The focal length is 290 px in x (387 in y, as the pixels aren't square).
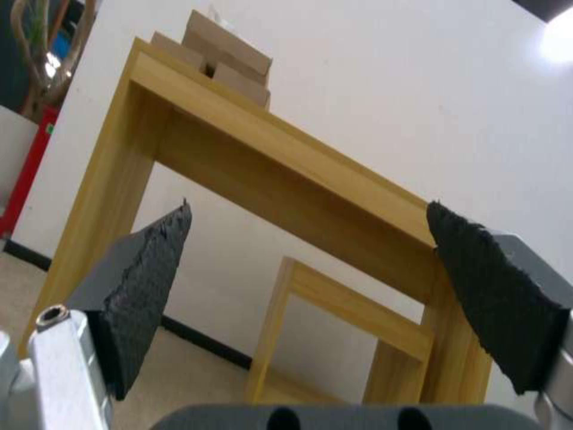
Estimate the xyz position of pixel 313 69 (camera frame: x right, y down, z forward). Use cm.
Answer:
(13.5, -60.4, 161.5)

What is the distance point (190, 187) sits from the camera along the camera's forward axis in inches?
59.57

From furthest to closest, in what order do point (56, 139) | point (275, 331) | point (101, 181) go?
point (56, 139) > point (275, 331) > point (101, 181)

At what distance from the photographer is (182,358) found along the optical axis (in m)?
1.251

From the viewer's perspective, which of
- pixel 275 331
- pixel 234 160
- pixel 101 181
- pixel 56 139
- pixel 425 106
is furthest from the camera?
pixel 425 106

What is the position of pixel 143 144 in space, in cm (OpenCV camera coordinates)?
(-55.0, -19.7, 108.8)

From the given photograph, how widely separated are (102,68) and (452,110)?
1.957m

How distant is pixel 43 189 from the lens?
1.408m

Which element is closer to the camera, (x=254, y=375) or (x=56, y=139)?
(x=254, y=375)

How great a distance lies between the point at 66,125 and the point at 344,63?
4.873 ft

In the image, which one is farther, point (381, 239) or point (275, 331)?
point (381, 239)

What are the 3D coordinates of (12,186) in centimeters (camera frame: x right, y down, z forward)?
(-152.4, -11.1, 157.6)

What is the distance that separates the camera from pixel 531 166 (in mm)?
1763

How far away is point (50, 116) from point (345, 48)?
166.2 cm

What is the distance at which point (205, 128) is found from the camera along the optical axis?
1.193 meters

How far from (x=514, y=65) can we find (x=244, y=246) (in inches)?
72.68

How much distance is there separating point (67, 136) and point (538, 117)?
8.834 feet

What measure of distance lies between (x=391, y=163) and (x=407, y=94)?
0.326m

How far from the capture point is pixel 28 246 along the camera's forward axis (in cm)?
137.3

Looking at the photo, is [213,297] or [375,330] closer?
[375,330]

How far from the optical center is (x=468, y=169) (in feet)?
5.605

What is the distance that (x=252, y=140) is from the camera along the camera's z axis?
0.919 metres

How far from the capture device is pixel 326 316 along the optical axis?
1.542 metres
